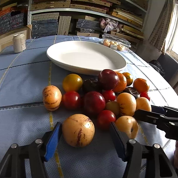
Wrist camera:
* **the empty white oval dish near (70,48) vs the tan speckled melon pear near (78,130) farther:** The empty white oval dish
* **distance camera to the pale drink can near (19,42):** 254 mm
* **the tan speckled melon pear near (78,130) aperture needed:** 40 mm
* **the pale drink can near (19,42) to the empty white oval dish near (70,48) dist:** 245 mm
